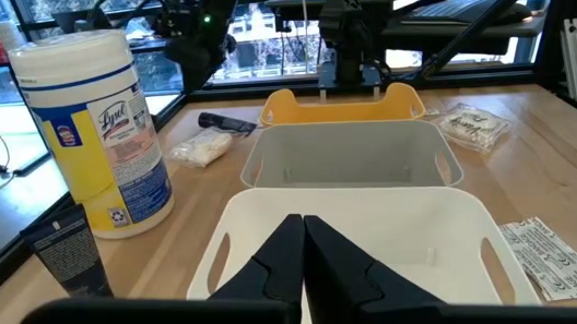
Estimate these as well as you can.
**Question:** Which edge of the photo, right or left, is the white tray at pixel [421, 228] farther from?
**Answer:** Left

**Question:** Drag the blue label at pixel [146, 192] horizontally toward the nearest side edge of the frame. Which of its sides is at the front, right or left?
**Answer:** Left

